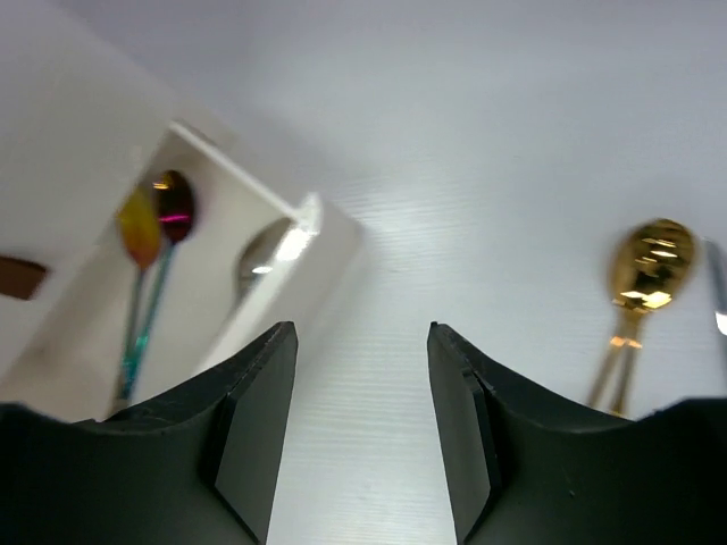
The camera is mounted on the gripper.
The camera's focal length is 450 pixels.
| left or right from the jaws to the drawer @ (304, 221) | left |
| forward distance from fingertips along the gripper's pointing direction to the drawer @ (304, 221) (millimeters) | 98 |
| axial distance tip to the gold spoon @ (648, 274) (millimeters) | 84 |
